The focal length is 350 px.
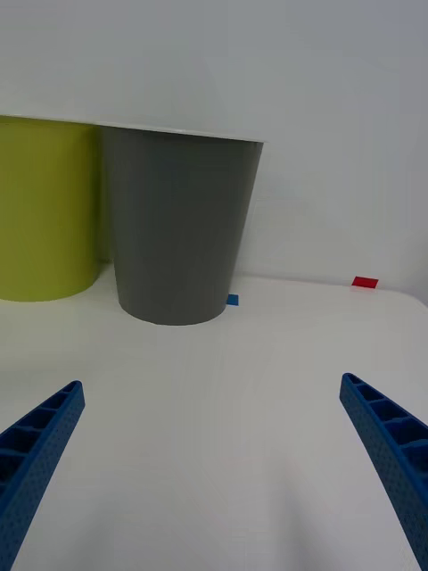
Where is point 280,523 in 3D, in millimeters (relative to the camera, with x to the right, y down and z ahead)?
(46, 154, 227)

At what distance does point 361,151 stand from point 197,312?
1.214 feet

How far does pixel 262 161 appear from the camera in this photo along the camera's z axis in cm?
55.9

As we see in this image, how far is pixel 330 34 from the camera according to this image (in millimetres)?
483

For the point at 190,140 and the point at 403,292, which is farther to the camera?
the point at 403,292

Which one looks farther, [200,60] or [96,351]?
[200,60]

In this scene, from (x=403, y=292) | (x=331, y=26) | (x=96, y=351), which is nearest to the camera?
(x=96, y=351)

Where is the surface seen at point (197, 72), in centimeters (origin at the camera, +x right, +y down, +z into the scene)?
(-1.9, -31.3, 50.5)

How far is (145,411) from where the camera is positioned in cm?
30.8

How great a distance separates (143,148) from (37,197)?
0.155 metres

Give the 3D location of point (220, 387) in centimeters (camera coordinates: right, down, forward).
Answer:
(1.0, 9.9, 34.8)

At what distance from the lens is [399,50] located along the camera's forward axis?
49.1 centimetres

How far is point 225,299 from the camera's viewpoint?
1.636 ft

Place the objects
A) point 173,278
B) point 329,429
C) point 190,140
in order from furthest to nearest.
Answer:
point 173,278 > point 190,140 > point 329,429

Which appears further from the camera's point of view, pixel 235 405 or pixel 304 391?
pixel 304 391

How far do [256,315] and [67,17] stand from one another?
1.599ft

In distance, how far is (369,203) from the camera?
0.588 metres

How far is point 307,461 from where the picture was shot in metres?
0.274

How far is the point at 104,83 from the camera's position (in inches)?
20.11

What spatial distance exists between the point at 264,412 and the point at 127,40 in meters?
0.519

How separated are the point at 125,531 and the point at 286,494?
112mm

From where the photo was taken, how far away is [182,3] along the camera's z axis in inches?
18.42

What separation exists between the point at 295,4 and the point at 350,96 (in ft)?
0.474
